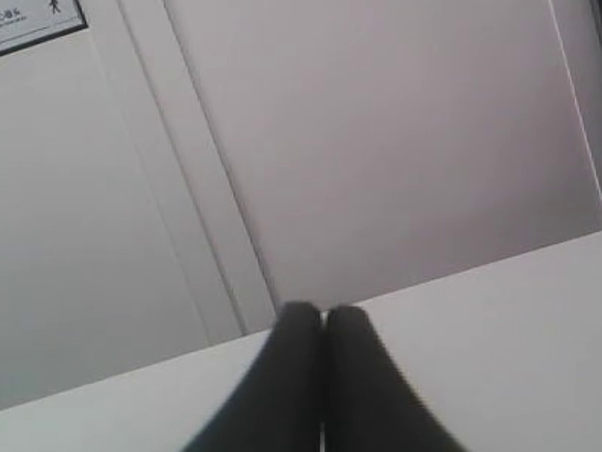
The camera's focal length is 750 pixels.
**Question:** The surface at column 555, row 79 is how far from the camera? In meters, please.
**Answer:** 1.121 m.

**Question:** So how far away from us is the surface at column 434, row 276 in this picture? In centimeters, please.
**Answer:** 123.6 cm.

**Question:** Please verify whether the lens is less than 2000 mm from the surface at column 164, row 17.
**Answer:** Yes.

